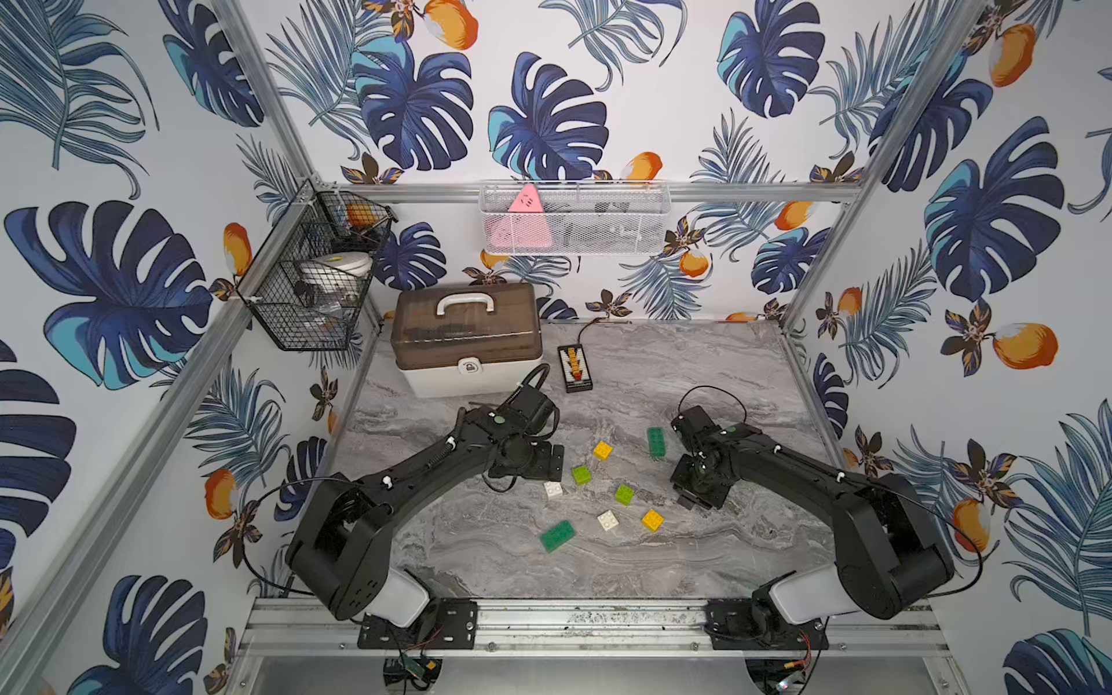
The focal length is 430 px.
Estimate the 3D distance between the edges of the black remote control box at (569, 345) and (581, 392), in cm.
14.0
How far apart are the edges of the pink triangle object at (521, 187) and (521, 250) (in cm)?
12.7
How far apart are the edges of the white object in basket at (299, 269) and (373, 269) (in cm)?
12.9
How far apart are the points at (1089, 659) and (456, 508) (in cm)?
94.7
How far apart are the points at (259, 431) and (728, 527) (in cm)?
92.3
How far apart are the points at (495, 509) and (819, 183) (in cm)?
99.5
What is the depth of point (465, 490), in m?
0.927
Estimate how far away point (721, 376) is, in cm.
111.5
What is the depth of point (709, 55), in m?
0.769
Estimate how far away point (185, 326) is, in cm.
63.8
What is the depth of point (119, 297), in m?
0.537
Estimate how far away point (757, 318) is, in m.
1.258
